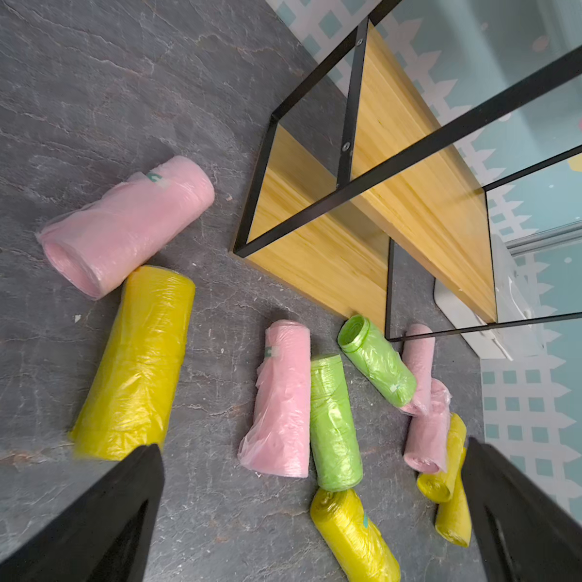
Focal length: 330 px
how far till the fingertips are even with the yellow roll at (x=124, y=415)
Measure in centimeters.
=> 9.8 cm
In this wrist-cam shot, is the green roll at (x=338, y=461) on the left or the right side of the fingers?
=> right
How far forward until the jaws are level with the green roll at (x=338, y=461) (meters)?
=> 0.168 m
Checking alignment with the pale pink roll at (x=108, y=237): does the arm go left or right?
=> left
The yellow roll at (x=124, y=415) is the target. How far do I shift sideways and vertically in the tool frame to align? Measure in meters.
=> 0.126 m to the left / 0.088 m down
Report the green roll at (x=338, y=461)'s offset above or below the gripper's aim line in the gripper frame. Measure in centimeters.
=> 23.2 cm down
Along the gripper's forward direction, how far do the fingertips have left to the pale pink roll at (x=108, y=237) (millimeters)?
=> 162 mm
